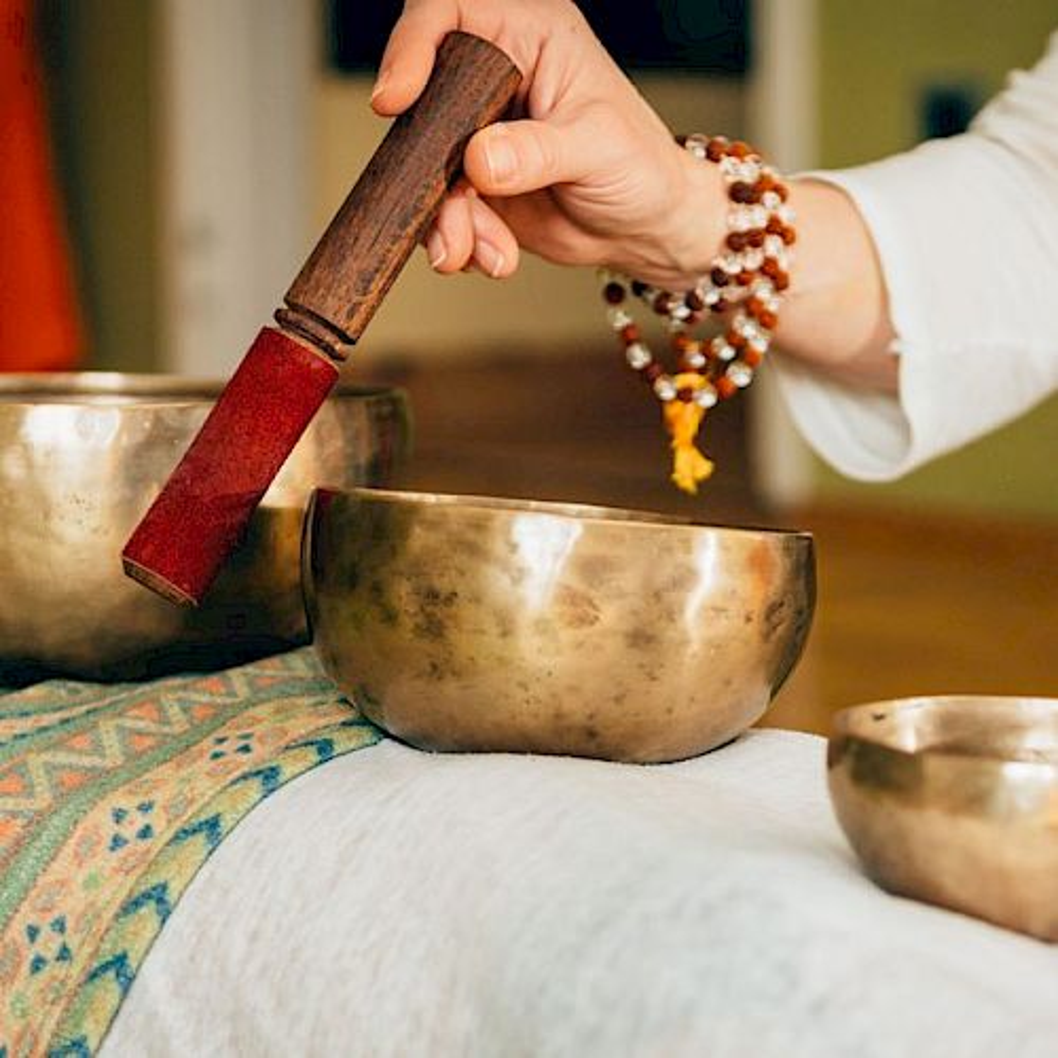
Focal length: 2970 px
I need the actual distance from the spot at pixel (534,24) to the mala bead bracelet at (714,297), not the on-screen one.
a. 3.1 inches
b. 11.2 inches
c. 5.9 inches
c
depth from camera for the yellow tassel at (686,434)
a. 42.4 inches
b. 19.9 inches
a
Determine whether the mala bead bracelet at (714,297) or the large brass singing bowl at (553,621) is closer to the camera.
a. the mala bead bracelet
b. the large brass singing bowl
b
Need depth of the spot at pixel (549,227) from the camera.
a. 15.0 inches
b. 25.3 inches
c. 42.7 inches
c
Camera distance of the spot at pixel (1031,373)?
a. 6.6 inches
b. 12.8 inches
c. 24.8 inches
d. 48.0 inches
d
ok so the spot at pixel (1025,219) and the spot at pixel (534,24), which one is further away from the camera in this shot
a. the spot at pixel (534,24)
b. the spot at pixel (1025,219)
b
